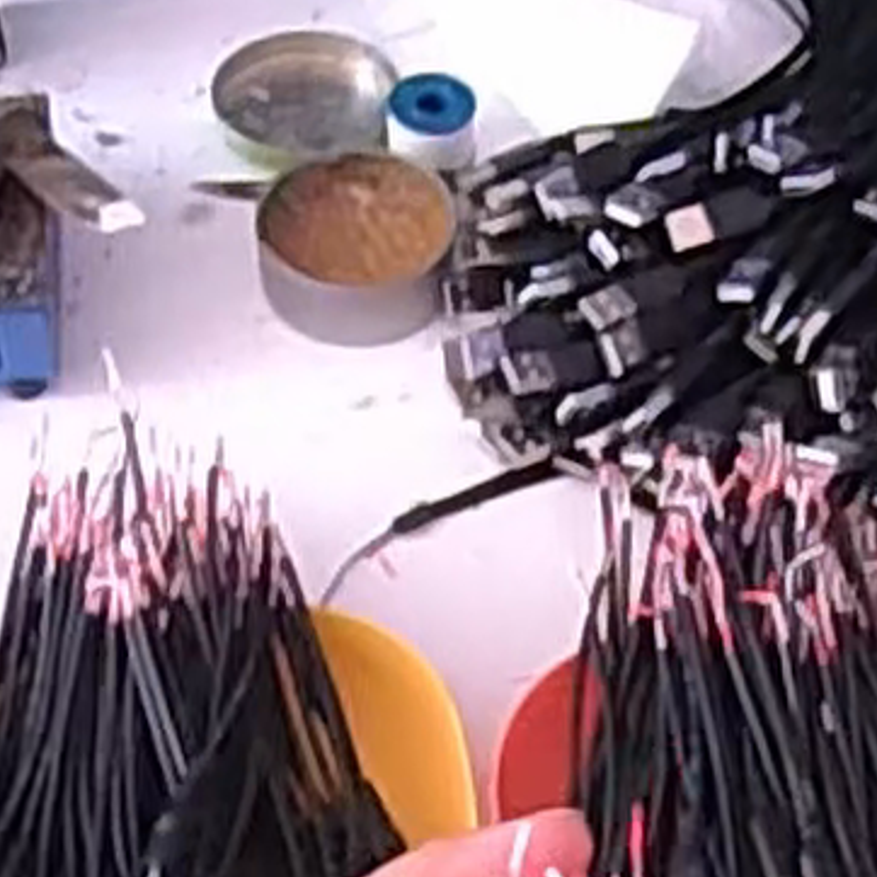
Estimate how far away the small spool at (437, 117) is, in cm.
61.8
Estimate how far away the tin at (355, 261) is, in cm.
58.8
